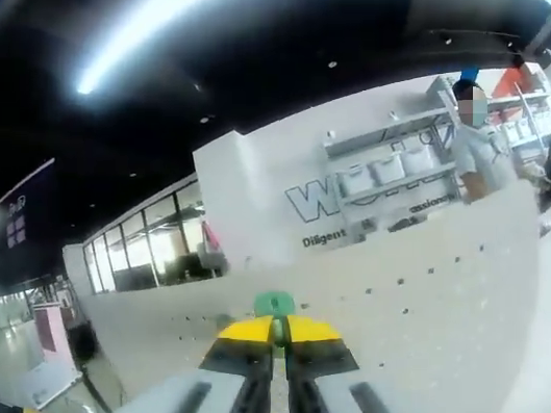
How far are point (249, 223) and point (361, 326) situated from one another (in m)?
2.59

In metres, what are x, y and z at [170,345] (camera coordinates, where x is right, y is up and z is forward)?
(-0.131, -0.172, 0.210)

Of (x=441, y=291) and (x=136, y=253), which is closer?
(x=441, y=291)

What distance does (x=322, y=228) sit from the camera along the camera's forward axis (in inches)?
104.05

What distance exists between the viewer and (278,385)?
0.547 feet

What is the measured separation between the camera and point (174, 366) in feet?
0.69

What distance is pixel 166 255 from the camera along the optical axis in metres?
4.01

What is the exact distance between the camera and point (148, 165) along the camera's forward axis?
3048 mm

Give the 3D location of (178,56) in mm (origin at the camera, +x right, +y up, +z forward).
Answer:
(-865, 1352, 1498)

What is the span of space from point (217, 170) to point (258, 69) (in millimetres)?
1457

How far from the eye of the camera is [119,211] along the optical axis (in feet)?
13.85

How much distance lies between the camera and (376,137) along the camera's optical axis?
2.18 meters

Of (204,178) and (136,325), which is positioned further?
(204,178)

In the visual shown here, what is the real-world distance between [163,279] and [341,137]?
414.8cm

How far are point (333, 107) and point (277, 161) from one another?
105.5 centimetres

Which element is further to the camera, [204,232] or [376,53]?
[204,232]

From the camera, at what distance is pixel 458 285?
0.12m

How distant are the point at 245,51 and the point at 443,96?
2135 mm

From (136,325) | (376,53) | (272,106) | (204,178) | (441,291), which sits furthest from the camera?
(204,178)

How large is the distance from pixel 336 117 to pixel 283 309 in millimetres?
2893

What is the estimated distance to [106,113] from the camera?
173.0cm

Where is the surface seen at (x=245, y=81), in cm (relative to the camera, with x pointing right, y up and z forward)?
(-32.5, 135.3, 209.5)

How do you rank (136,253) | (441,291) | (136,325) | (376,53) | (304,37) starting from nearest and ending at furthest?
(441,291), (136,325), (304,37), (376,53), (136,253)
